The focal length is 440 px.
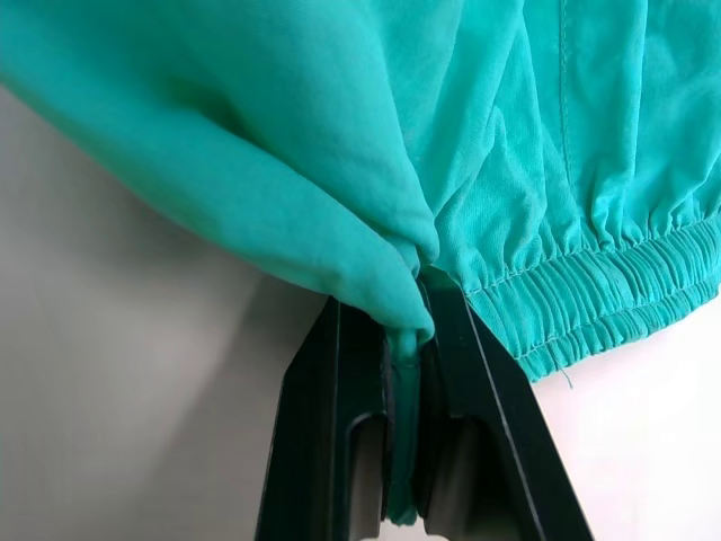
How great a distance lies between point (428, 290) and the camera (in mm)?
67

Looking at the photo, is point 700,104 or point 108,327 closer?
point 108,327

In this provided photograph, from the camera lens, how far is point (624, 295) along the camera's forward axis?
0.375ft

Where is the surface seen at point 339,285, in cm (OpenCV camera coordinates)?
(-0.3, 0.3, 6.2)

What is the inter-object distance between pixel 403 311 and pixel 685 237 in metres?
0.118

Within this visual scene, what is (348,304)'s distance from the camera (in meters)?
0.063

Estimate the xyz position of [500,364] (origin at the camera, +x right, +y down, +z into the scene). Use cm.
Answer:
(2.0, 1.4, 6.2)

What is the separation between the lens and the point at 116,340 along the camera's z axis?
7.6 centimetres

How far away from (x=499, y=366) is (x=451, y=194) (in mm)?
42

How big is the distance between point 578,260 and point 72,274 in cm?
11.1

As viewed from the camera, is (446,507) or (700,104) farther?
(700,104)

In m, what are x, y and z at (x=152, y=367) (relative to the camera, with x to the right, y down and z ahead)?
(-0.037, 0.018, 0.078)

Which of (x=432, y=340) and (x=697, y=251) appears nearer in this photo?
(x=432, y=340)

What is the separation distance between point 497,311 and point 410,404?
4.4cm

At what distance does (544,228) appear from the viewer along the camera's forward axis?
0.109 metres

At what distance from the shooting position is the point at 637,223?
0.418ft

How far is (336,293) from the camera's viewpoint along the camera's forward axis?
0.062m

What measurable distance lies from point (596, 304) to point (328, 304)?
79 millimetres

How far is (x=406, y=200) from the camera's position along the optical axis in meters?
0.069

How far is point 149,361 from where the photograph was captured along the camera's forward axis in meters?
0.078
